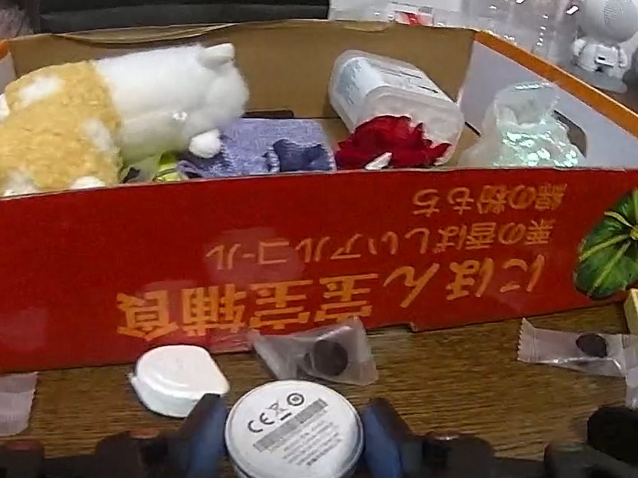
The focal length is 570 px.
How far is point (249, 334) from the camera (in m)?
0.187
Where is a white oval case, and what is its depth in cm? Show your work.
Location: (179, 382)
Opposite edges: (137, 396), (216, 364)
Span in pixels = √((216 - 137)² + (396 - 364)²) = 85 px
Real span ≈ 2.7 cm
Distance = focal length · real span / span in pixels = 570 · 2.7 / 85 = 18.1 cm
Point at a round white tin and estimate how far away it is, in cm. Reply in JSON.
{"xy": [292, 438], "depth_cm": 15.0}
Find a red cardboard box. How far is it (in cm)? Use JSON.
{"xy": [270, 249], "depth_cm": 17.0}
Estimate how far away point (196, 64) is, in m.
0.244
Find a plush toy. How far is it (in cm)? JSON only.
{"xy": [104, 114], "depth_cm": 22.9}
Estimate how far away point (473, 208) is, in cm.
17.7
